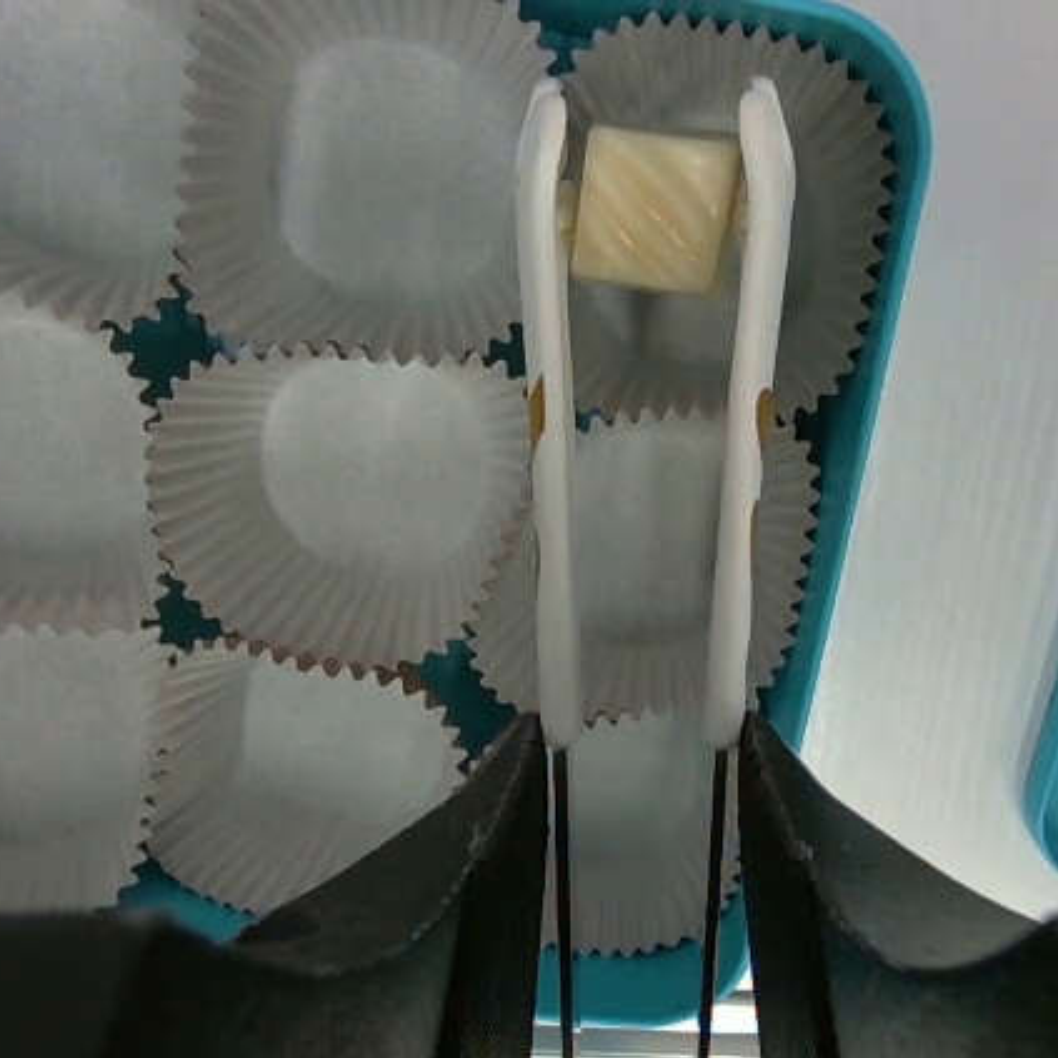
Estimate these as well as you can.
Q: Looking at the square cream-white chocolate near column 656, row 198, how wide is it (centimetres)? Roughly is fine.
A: 2 centimetres
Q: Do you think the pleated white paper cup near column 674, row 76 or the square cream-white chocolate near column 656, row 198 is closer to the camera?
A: Should be the square cream-white chocolate.
